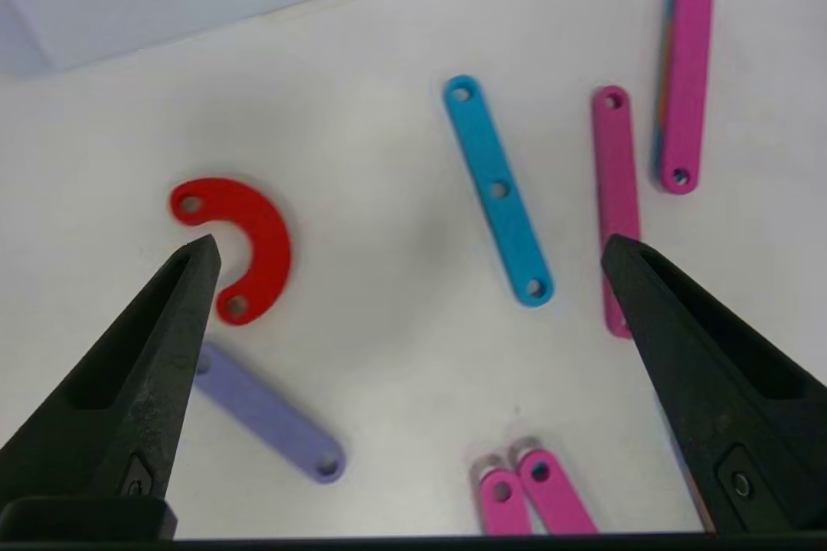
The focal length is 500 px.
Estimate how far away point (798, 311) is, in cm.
25.5
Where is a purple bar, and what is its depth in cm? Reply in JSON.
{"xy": [268, 417], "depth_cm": 21.6}
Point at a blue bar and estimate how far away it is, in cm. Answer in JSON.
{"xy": [498, 187], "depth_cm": 24.2}
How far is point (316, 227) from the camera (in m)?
0.234
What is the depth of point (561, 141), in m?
0.251
